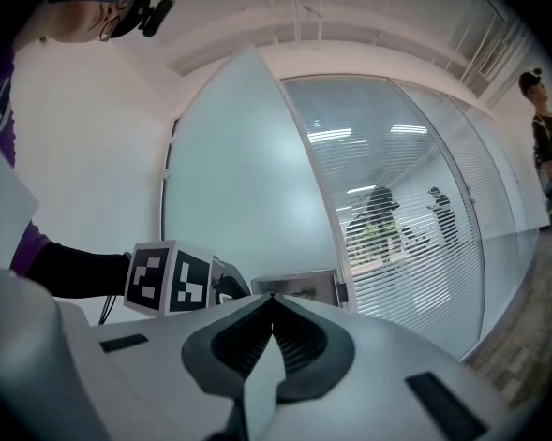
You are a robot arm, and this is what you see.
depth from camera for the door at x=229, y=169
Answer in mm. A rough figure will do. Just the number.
710
